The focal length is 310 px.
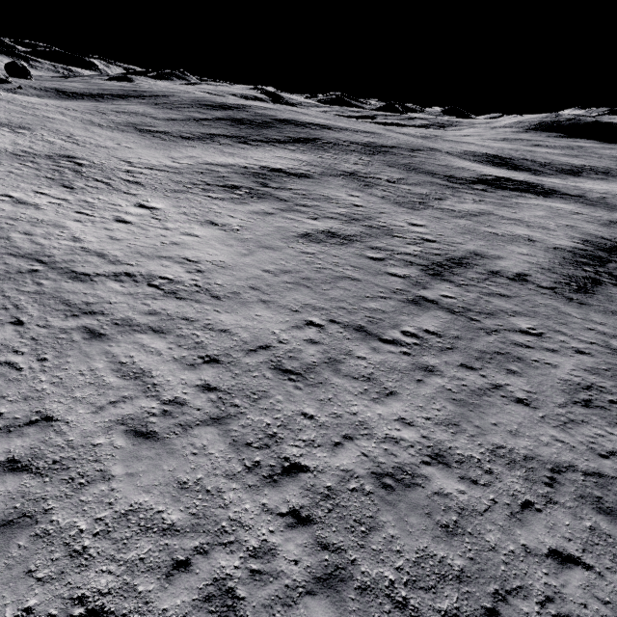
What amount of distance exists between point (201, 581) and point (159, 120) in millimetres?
62826

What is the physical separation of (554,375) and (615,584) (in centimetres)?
689

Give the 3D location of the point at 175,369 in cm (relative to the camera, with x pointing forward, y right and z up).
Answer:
(912, -392, -181)

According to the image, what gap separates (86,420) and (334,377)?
6.69 metres

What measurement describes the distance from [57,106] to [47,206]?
151ft

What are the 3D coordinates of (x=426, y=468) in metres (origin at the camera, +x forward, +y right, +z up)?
(7.97, 3.05, -4.12)

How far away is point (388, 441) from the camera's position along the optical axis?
8.45 m

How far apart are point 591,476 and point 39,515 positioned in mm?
13095

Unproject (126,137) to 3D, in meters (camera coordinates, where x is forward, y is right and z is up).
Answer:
(38.69, -22.79, 21.46)

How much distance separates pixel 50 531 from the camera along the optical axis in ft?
18.0

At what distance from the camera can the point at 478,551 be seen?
21.6 ft

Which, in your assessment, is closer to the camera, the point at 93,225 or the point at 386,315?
the point at 386,315

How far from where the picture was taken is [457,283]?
17.2m

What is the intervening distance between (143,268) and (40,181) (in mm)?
13768

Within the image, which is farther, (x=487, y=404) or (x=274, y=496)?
(x=487, y=404)

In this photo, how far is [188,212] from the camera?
806 inches

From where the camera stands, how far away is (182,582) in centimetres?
532

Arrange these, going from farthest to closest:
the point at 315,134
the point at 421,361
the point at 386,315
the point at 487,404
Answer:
the point at 315,134, the point at 386,315, the point at 421,361, the point at 487,404

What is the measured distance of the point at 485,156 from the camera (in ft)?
219

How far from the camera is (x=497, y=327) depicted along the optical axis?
14078mm

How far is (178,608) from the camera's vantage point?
505cm

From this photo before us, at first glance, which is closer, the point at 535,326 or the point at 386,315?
the point at 386,315

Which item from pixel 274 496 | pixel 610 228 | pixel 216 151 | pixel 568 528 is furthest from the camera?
pixel 216 151
